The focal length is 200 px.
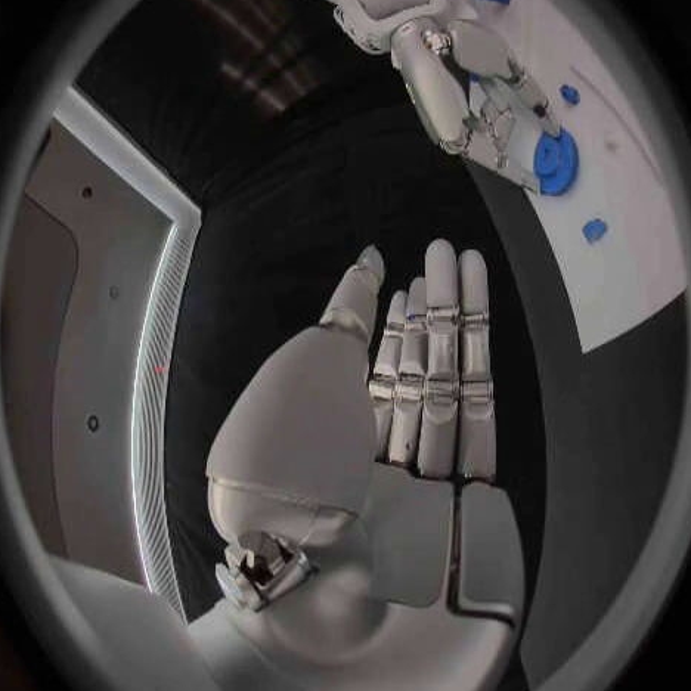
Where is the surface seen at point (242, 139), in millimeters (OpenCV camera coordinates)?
(-807, -1290, 1166)

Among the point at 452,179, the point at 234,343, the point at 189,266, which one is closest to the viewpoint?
the point at 452,179

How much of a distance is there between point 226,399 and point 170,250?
1.289 metres

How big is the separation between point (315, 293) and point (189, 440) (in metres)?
0.922

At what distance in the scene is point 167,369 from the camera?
3.537 ft

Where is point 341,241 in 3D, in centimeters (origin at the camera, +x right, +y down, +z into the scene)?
(-1.5, -34.0, 79.5)

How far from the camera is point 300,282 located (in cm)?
82.4

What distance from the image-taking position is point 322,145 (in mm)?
1039

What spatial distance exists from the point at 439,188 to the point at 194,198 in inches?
83.49

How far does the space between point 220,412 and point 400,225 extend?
1.003 metres

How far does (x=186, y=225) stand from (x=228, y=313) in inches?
46.82

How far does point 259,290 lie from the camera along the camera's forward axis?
91.1cm

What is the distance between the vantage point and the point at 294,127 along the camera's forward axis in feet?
3.784

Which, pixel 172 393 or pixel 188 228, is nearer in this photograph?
pixel 172 393

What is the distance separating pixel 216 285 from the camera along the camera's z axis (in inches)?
42.44

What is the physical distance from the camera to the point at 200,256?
1294 millimetres

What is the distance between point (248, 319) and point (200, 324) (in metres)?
0.460

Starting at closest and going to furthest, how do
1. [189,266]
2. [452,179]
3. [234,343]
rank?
1. [452,179]
2. [234,343]
3. [189,266]

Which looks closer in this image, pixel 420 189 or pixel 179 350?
pixel 420 189

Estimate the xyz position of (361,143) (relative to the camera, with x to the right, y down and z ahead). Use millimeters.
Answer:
(83, -888, 915)

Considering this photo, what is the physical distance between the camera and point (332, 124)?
1075mm

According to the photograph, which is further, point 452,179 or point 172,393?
point 172,393

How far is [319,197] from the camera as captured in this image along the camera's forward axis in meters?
0.915
